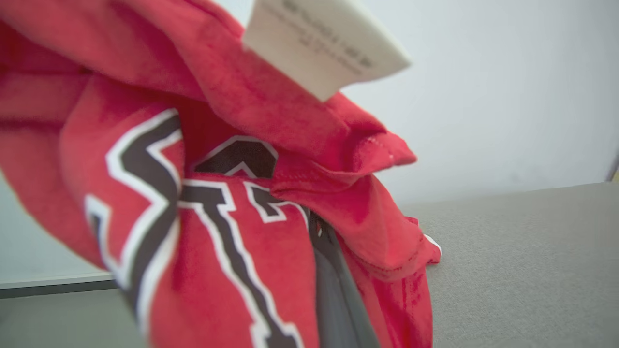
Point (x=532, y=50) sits 62.6 cm from the camera.
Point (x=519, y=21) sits 59.3 cm from the camera.
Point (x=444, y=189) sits 76.8 cm from the camera.
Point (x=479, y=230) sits 39.4 cm from the camera.
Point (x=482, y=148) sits 72.6 cm from the camera.
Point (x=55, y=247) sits 69.3 cm from the camera.
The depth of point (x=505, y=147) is 73.1 cm.
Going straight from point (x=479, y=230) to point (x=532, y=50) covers 62.5 cm.
